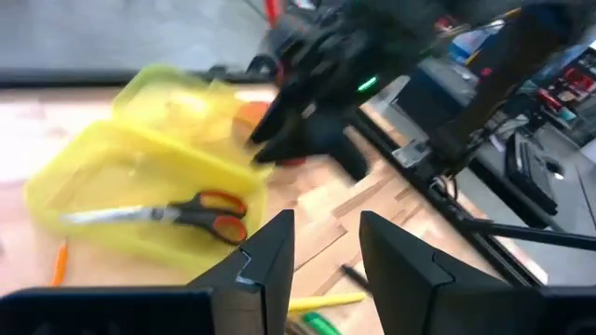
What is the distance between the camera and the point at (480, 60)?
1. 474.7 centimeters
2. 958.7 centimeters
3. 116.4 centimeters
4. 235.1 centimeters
3.
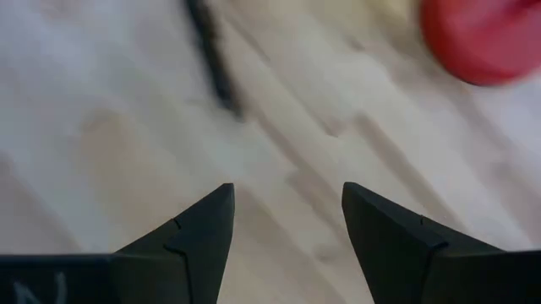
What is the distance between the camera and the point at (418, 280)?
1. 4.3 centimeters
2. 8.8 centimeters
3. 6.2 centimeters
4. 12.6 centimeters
3.
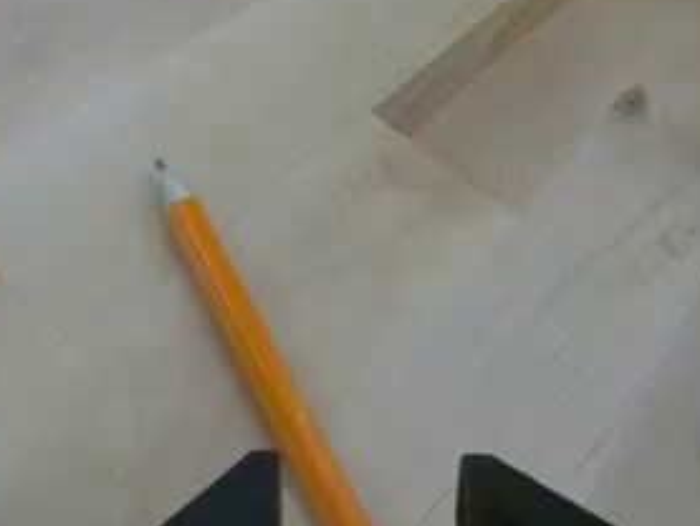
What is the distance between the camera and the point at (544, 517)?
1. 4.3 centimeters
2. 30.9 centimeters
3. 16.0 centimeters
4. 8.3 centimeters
4.
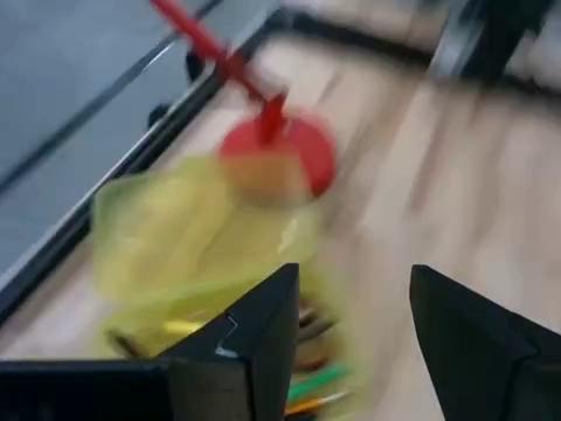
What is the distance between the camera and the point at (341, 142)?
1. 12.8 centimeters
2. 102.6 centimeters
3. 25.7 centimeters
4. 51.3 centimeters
4.
